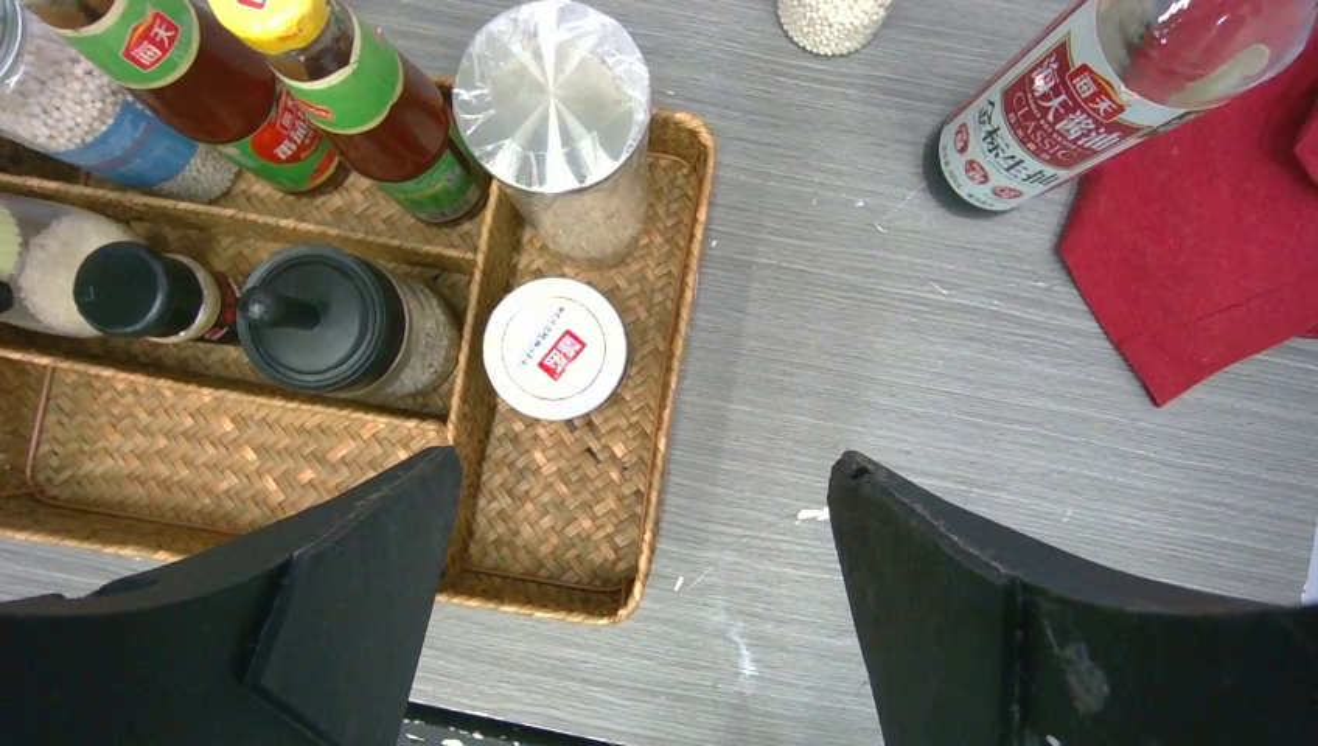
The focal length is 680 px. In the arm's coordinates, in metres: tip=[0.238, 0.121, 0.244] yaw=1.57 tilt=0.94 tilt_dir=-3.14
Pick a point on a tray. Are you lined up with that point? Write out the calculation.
Tray: pixel (125, 407)
Going straight down, the gripper lands at: (646, 439)
Offset right in the picture ≈ -0.299 m
Offset up in the picture ≈ 0.019 m
Picture right, in the arm's axes = (cos(yaw), sin(yaw)) = (cos(1.57), sin(1.57)) = (0.001, 1.000)
Picture up, in the arm's axes = (-sin(yaw), cos(yaw)) = (-1.000, 0.001)
Move = offset right * picture right + offset up * picture up = -0.299 * (0.001, 1.000) + 0.019 * (-1.000, 0.001) = (-0.019, -0.299) m
New position = tip + move = (0.238, 0.121) + (-0.019, -0.299) = (0.219, -0.178) m
Distance to move = sqrt((-0.019)^2 + (-0.299)^2) = 0.300 m
Lined up (within 0.02 m)? 0.300 >= 0.02, so no
